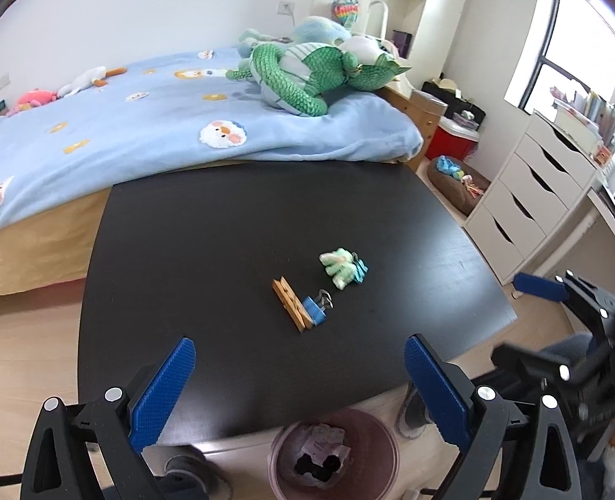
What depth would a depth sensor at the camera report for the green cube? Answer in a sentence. I don't see a green cube.
Depth of the pink bin from the viewer? Answer in a sentence. The camera's distance to the pink bin comes out to 40.2 cm.
Find the blue binder clip. Give the pixel, then the depth in centimeters. (315, 309), 25.8 cm
Give the pixel coordinates of the green plush dragon. (314, 78)
